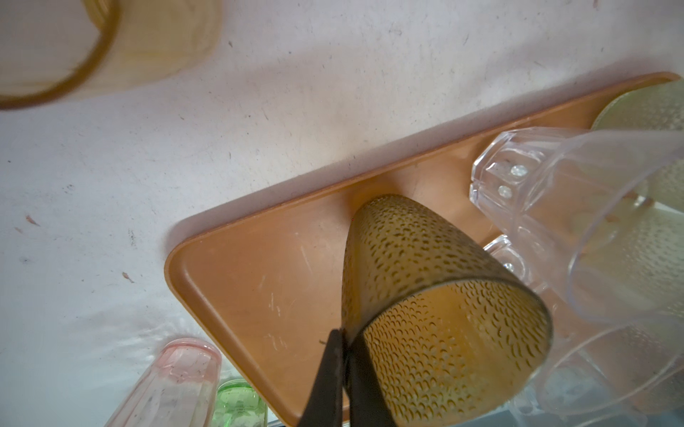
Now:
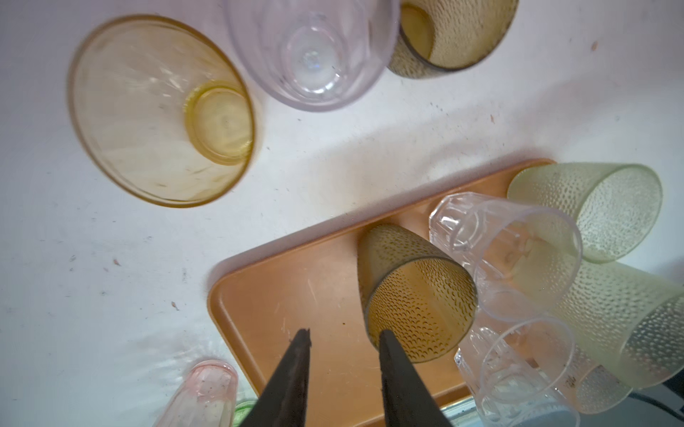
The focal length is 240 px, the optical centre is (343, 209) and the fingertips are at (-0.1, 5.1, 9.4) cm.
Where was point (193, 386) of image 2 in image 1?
[165, 368]
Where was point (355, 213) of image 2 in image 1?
[367, 157]
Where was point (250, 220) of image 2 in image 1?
[214, 163]
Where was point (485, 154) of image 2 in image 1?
[570, 66]
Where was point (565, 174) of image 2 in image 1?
out of view
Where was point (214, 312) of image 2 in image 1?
[177, 288]
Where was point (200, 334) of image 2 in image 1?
[167, 310]
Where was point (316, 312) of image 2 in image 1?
[314, 286]
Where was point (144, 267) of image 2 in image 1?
[73, 228]
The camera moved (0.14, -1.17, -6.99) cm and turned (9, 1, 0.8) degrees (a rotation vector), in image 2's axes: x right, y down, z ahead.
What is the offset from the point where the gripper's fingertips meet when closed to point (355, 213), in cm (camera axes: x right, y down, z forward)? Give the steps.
Same point in image 1: (367, 157)
Lens distortion: small, but non-square pixels can throw off triangulation
Depth by eye ≈ 23.8 cm
Right of the camera = (x − centre x) × depth ÷ focal length = (355 − 343) × 23.8 ÷ 240 = 1.2 cm
Down from the camera = (y − centre y) × depth ÷ focal length = (213 − 209) × 23.8 ÷ 240 = 0.4 cm
Offset = (right, down, depth) − fingertips = (1.2, 0.4, 23.8) − (-0.1, 5.1, 9.4) = (1.3, -4.7, 14.4) cm
Between the fingers? no
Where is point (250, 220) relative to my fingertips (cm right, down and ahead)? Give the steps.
Same point in image 1: (214, 163)
Lens distortion: small
Without the rotation = (214, 163) rotated by (-9, -1, -0.8) degrees = (210, 203)
Shift in x = 210 − 250 = -40 px
Pixels from centre = 210 − 343 = -133 px
Depth = (focal length × move right − pixels from centre × move ahead) ÷ shift = (240 × 0.14 − (-133) × (-6.99)) ÷ (-40) = (33.6 − 929.67) ÷ (-40) = -896.07 ÷ (-40) = 22.4 cm
Right of the camera = (x − centre x) × depth ÷ focal length = (250 − 343) × 22.4 ÷ 240 = -8.7 cm
Down from the camera = (y − centre y) × depth ÷ focal length = (220 − 209) × 22.4 ÷ 240 = 1.0 cm
Offset = (right, down, depth) − fingertips = (-8.7, 1.0, 22.4) − (-0.1, 5.1, 9.4) = (-8.6, -4.1, 13.0) cm
Between the fingers? no
